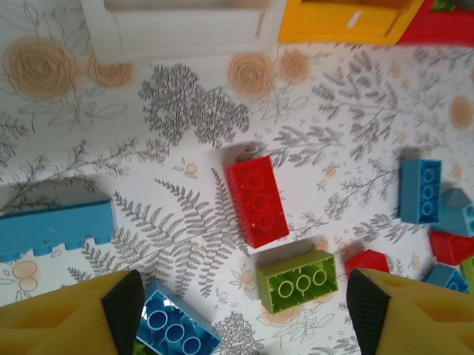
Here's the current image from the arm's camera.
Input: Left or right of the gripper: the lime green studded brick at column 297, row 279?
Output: right
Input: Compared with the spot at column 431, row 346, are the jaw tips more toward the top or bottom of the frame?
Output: top
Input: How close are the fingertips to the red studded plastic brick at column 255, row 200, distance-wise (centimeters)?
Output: approximately 12.4 cm
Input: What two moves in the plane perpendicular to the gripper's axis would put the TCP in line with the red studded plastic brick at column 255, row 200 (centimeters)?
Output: 1.0 cm to the right; 3.8 cm down
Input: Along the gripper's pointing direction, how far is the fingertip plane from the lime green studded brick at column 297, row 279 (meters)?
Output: approximately 0.101 m
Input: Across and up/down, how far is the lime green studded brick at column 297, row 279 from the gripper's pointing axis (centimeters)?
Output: 4.4 cm to the right; 10.0 cm down
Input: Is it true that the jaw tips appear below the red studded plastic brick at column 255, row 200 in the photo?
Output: yes
